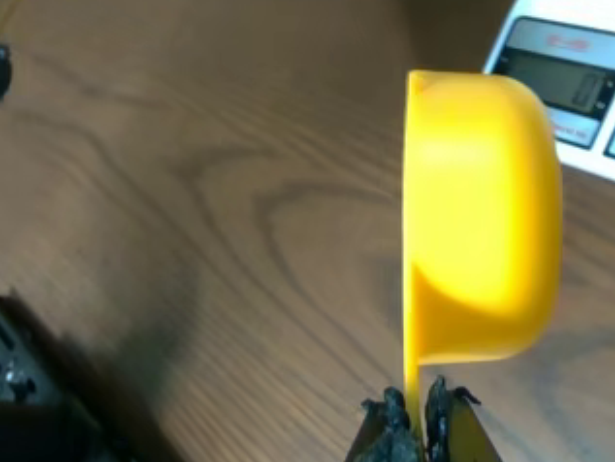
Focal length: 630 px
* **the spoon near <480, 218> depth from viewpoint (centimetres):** 10.6
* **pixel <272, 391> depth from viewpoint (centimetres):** 35.5
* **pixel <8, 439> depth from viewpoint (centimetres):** 37.6
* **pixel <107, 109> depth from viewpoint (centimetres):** 58.6
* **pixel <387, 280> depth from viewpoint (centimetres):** 33.0
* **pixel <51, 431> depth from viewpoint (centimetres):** 39.3
